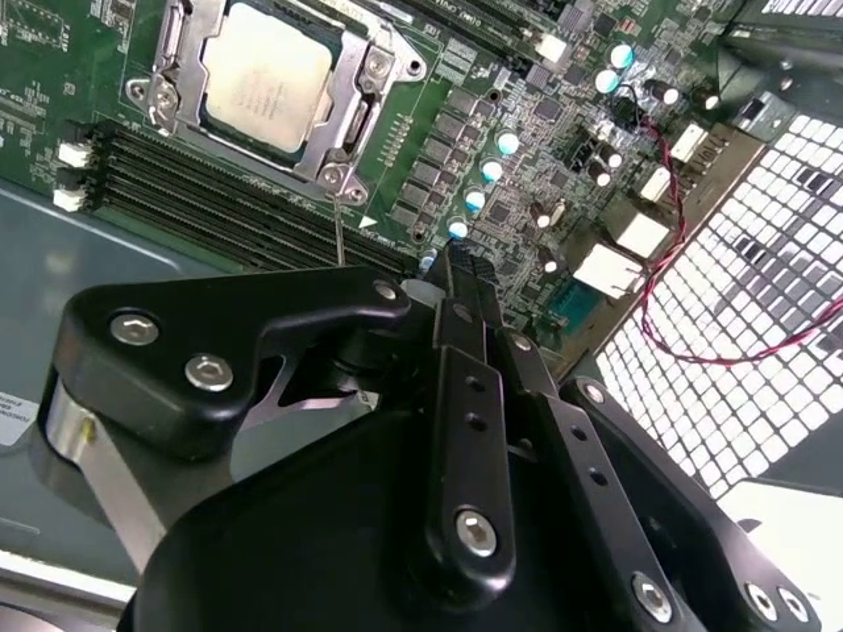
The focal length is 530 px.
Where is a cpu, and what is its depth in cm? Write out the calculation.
Location: (271, 73)
Endpoints: (205, 52), (318, 102)
Span in pixels = sqrt((318 - 205)**2 + (102 - 52)**2) = 124 px
Actual span ~ 4.4 cm
Depth = focal length * actual span / span in pixels = 530 * 4.4 / 124 = 18.8 cm
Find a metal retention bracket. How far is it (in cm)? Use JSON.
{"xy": [166, 59], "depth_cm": 19.2}
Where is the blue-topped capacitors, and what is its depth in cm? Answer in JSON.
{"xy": [494, 170], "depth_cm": 20.7}
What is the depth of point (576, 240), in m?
0.224
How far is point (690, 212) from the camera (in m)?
0.195
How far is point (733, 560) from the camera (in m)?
0.079
